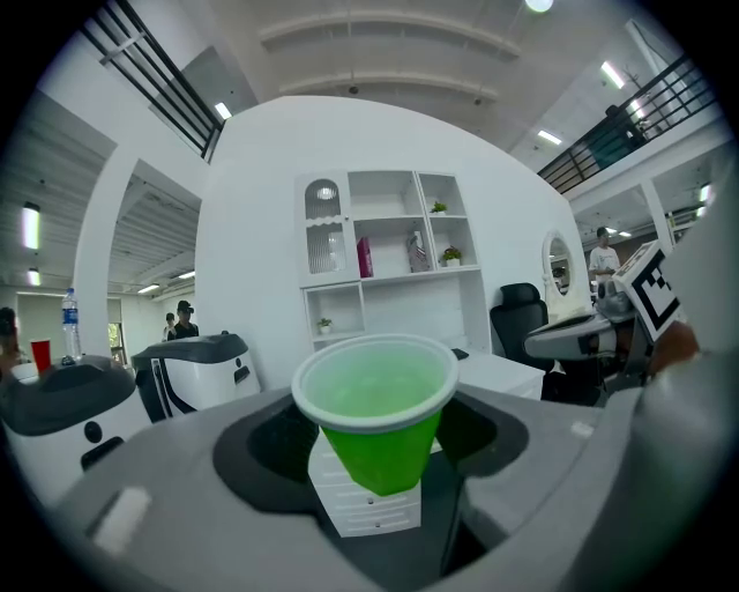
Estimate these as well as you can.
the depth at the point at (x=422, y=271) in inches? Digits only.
37.0
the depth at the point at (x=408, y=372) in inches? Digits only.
4.2
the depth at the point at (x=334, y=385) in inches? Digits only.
4.1
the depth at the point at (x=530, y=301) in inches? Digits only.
40.3
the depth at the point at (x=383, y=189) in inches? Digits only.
40.8
